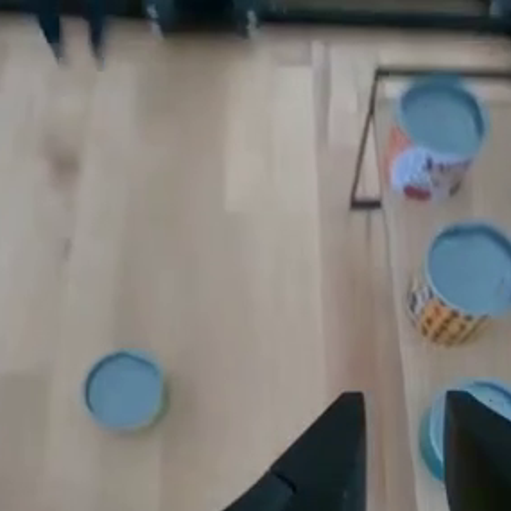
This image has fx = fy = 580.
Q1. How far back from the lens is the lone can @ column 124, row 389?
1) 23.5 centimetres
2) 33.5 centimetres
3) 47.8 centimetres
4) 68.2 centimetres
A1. 3

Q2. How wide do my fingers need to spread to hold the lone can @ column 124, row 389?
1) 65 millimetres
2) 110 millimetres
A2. 1

